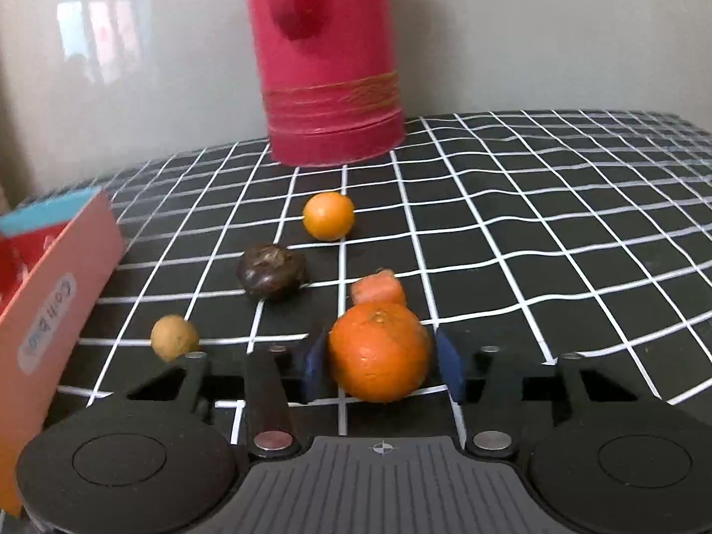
If this image loads line by line from the bottom up, which of the large orange near (380, 351) or the red flask appears on screen first? the large orange
Which piece, right or left, would the small tan fruit near (174, 338) land in if the picture were sliced top to bottom at a point between the small tan fruit near (174, 338) and the orange chunk? left
Which side of the large orange near (380, 351) is the small tan fruit near (174, 338) on, right or left? left
Which side of the dark round fruit near (271, 270), left or right from the camera's view, is nearer to the orange chunk for a hand to reach in? right
If objects were handed over in order from the top of the image to the bottom, which of the large orange near (380, 351) or the red flask would be handed over last? the large orange
